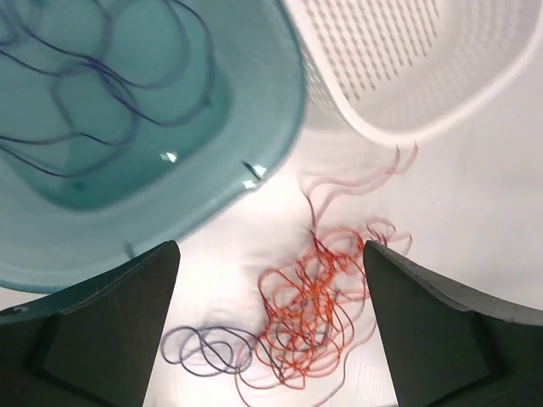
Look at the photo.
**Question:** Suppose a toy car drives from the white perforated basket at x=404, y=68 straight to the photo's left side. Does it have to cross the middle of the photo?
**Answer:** Yes

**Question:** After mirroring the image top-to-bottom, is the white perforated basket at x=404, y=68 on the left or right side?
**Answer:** Right

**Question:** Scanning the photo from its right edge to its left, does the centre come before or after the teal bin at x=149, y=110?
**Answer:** Before

